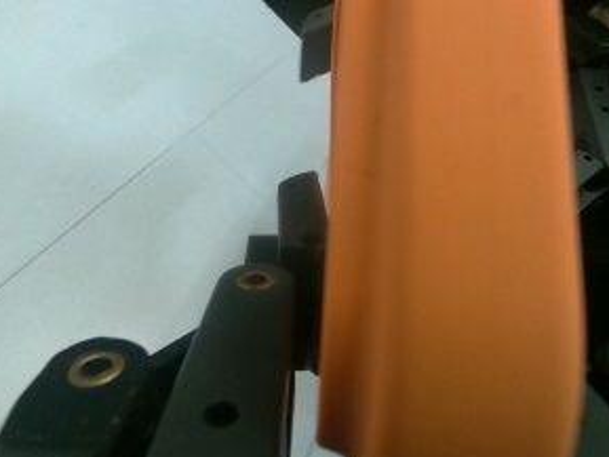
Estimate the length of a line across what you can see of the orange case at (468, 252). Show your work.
Real size ≈ 2.9 cm
Edges: (329, 252), (578, 252)
Size in pixels = 578 - 329 = 249 px
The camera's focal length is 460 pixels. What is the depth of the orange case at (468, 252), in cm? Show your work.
Distance = focal length × real size / size in pixels = 460 × 2.9 / 249 = 5.4 cm
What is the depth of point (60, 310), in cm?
20.1
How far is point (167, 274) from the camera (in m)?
0.245
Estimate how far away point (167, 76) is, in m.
0.325
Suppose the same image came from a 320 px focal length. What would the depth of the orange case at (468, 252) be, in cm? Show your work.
Distance = focal length × real size / size in pixels = 320 × 2.9 / 249 = 3.7 cm
